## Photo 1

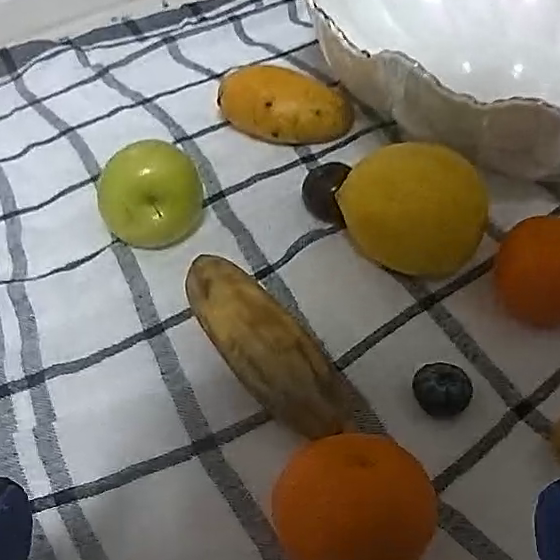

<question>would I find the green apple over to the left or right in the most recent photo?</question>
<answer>left</answer>
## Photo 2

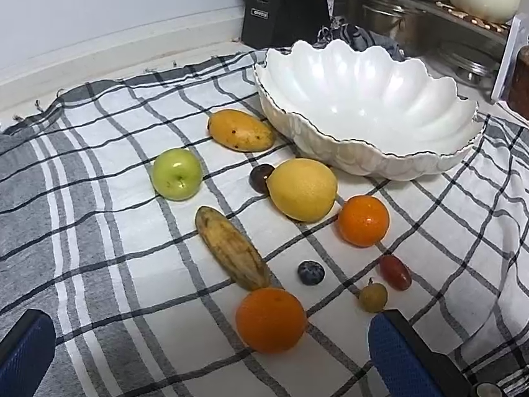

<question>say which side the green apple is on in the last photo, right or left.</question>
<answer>left</answer>
